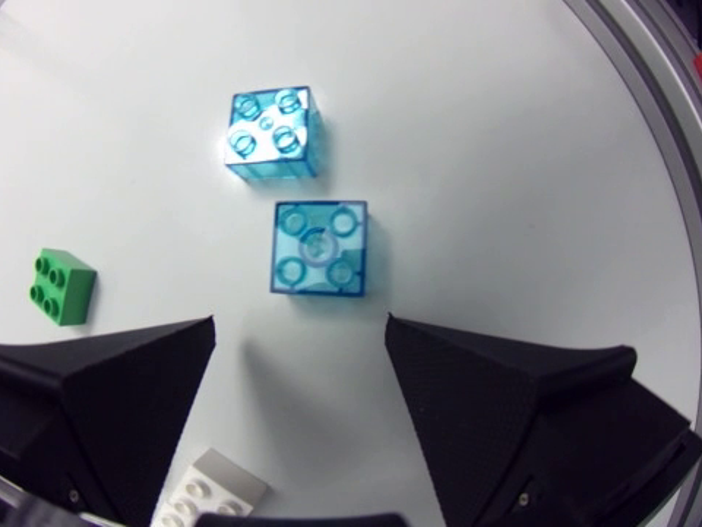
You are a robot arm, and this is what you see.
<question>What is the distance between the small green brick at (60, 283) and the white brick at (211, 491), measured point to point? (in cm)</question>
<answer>11.7 centimeters.</answer>
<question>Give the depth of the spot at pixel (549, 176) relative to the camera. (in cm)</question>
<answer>12.1 centimeters.</answer>
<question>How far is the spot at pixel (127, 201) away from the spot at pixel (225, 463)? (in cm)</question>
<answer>13.1 centimeters.</answer>
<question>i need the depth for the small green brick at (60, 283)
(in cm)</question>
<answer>11.2 centimeters.</answer>
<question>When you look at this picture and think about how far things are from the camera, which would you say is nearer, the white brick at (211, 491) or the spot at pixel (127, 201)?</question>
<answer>The white brick at (211, 491).</answer>
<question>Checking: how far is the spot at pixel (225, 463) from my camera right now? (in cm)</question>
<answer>11.9 centimeters.</answer>
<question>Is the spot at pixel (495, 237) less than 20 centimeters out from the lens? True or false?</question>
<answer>True.</answer>
